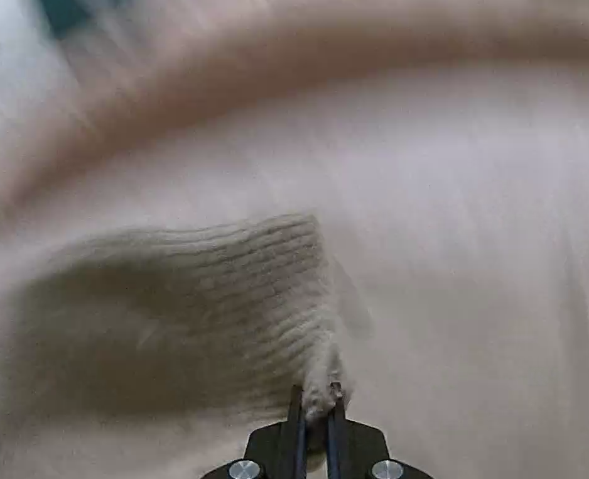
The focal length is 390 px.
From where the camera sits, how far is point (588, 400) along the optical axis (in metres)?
0.15

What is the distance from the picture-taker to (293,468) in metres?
0.08

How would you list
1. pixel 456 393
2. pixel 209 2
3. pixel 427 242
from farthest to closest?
pixel 209 2
pixel 427 242
pixel 456 393

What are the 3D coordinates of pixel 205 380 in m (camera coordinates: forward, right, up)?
(0.145, -0.037, -0.055)

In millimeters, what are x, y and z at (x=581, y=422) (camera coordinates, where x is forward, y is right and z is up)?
(143, 149, -89)

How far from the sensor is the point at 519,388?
0.566ft

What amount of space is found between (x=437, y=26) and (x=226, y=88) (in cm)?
31.5

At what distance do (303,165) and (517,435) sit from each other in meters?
0.34

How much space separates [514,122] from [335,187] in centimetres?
22.2

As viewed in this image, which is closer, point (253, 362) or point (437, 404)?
point (253, 362)

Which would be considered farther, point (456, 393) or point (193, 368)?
point (456, 393)

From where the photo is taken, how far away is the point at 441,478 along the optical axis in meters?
0.15

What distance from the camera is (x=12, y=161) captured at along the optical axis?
2.023 ft

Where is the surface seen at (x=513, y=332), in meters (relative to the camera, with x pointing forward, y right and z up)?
(0.199, 0.130, -0.051)

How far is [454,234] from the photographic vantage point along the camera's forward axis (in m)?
0.27

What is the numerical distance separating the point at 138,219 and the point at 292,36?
0.32m

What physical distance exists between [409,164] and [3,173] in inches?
29.91

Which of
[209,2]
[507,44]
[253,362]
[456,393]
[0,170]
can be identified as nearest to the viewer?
[253,362]

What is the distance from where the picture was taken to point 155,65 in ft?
1.74

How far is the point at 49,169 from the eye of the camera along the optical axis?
1.981 ft

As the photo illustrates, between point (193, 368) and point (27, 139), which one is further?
point (27, 139)

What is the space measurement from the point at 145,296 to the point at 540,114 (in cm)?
45.1

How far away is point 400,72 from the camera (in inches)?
19.97
